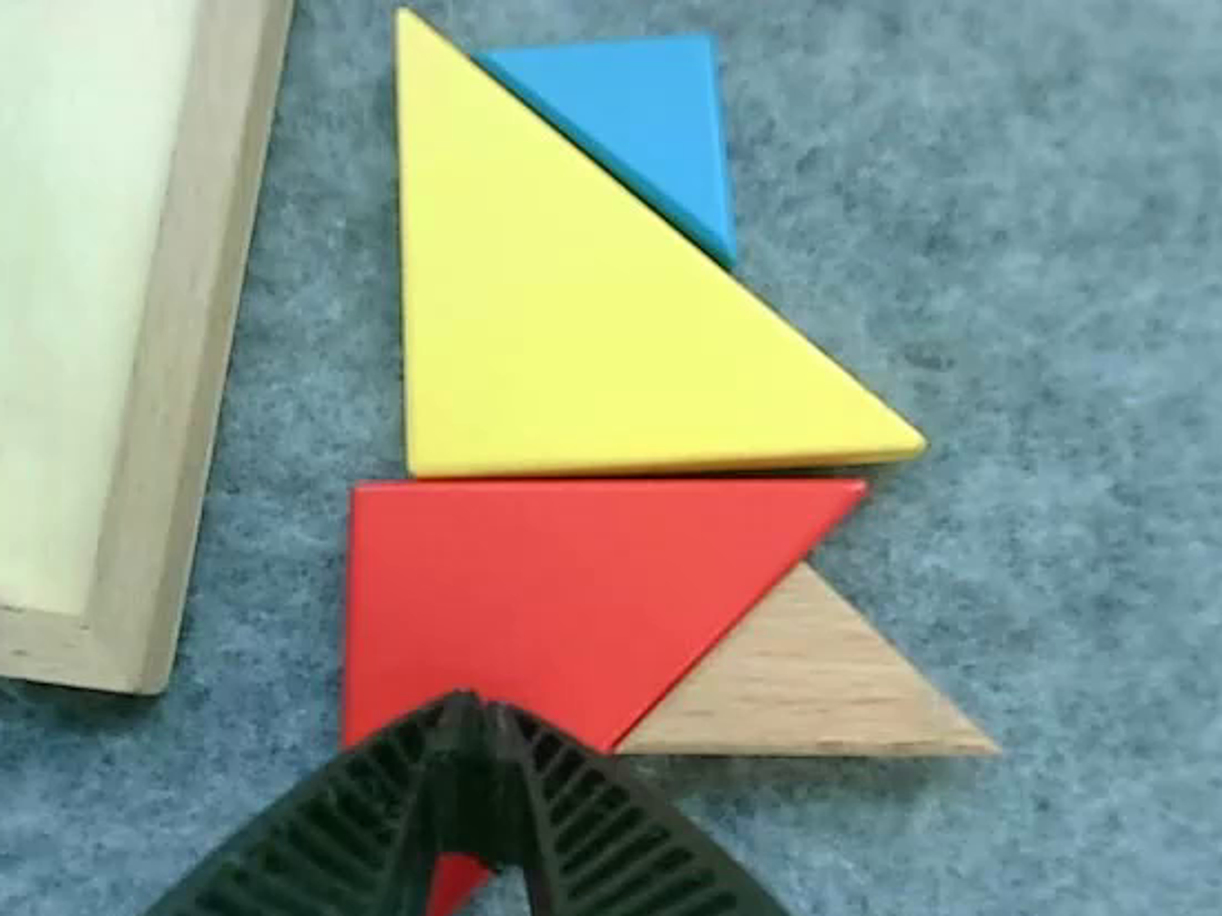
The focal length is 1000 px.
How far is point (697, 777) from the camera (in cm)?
13.4
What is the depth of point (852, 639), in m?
0.130
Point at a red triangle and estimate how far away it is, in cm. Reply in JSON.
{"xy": [546, 588], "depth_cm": 13.2}
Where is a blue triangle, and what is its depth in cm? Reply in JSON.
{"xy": [635, 112], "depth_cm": 14.2}
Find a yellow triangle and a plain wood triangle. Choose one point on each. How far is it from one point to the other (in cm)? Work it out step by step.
Yellow triangle: at (591, 333), depth ≈ 13.7 cm
Plain wood triangle: at (812, 688), depth ≈ 12.9 cm
Difference across the image ≈ 5.5 cm
Depth difference = 13.7 − 12.9 = 0.8 cm
Straight-line distance = √(difference across the image² + depth difference²) = √(5.5² + 0.8²) = 5.6 cm
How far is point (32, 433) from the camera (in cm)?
14.1
